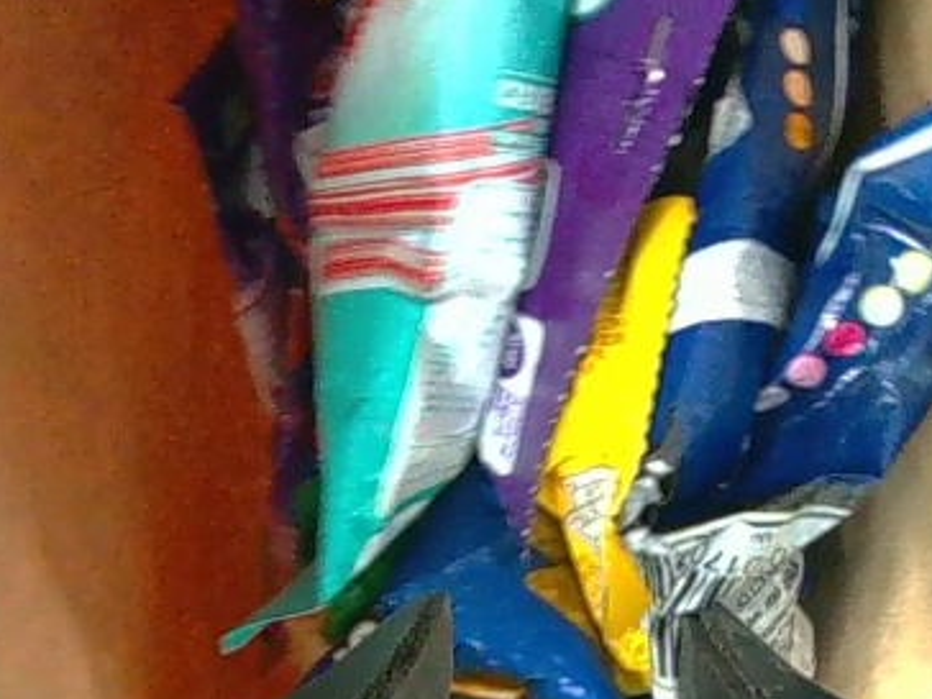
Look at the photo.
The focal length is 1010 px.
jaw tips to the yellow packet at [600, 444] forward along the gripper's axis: 27 mm
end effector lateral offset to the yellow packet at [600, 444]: right: 6 mm
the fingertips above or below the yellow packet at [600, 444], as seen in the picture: below
